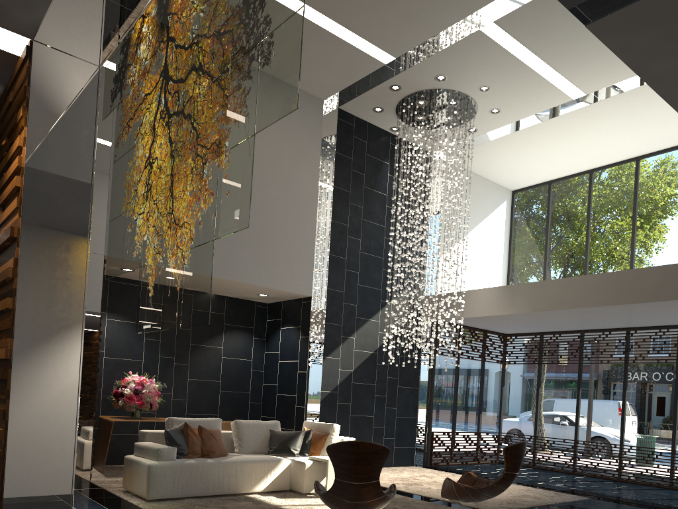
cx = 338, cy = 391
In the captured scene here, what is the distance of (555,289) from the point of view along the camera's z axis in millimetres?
9051

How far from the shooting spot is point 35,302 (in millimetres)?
2696

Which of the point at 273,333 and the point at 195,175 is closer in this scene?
the point at 195,175

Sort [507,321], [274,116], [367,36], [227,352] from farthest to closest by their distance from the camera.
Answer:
[507,321] > [227,352] > [367,36] > [274,116]

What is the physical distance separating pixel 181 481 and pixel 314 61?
6.11 metres

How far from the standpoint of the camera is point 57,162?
274cm

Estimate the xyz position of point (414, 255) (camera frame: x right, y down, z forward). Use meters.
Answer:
(1.29, -2.34, 9.80)

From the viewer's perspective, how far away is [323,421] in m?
9.34

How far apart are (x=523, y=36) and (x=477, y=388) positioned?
254 inches

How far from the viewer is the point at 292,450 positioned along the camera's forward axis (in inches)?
287

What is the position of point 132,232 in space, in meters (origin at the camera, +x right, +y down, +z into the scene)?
(-1.82, -1.40, 5.03)

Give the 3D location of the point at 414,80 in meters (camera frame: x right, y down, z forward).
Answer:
(1.12, -4.58, 8.40)

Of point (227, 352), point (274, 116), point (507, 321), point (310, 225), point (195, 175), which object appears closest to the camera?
point (274, 116)

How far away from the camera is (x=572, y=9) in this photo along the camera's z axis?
2237 mm

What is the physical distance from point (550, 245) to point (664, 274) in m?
4.14

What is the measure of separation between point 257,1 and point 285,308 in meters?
6.23

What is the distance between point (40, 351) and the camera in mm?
2718

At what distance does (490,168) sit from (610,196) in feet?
7.63

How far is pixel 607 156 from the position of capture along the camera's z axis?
1049 centimetres

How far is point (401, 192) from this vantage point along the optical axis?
10.3 meters

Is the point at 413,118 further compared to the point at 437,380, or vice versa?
the point at 437,380

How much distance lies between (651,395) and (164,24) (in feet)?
30.5
